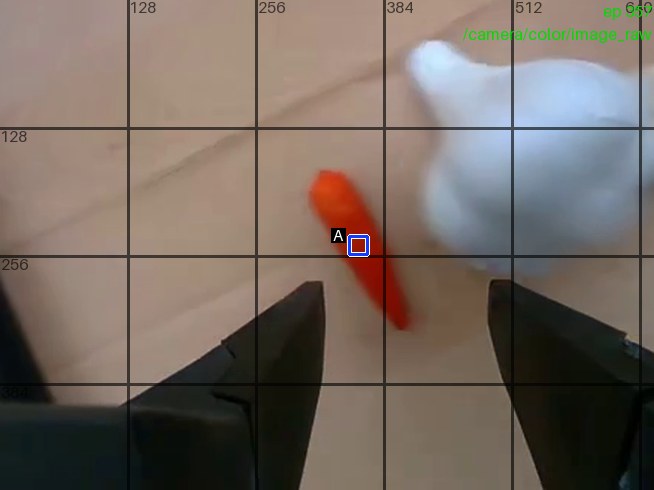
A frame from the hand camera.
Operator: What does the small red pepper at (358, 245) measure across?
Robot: 1.4 centimeters
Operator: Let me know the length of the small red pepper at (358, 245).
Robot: 5.6 centimeters
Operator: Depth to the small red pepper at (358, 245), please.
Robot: 14.7 centimeters
